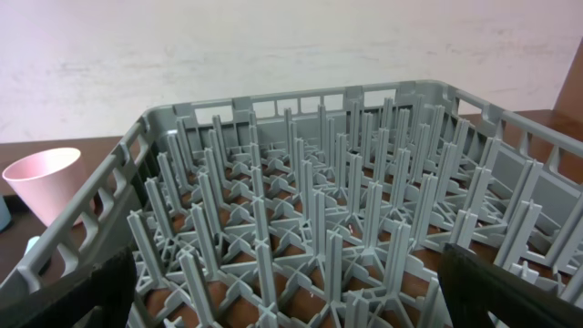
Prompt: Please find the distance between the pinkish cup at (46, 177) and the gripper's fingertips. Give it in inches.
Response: It measures 14.0in.

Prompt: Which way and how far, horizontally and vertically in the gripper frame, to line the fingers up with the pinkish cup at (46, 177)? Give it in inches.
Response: It's 10.7in left and 3.1in down in the gripper's frame.

